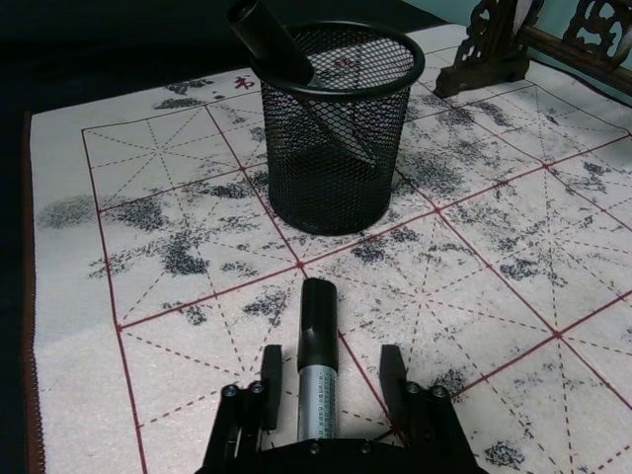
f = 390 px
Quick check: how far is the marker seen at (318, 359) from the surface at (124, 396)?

~0.090 meters.

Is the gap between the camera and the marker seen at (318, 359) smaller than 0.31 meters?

Yes.

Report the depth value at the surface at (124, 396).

~0.174 meters.

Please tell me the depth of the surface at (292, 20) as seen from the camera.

~0.463 meters.

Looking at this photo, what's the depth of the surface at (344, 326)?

~0.201 meters.

